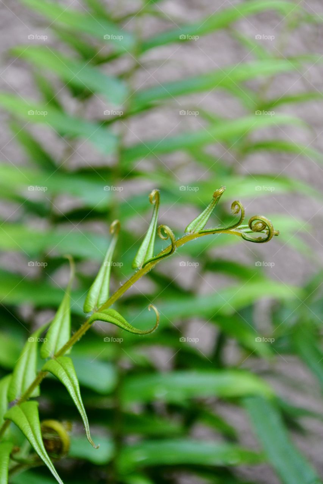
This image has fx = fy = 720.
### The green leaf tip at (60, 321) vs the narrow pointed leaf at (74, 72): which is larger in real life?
the narrow pointed leaf

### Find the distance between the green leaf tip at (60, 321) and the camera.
It's about 23.7 cm away.

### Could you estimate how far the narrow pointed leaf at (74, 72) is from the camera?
Around 49.4 cm.

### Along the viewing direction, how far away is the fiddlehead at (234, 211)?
Approximately 23.2 cm.

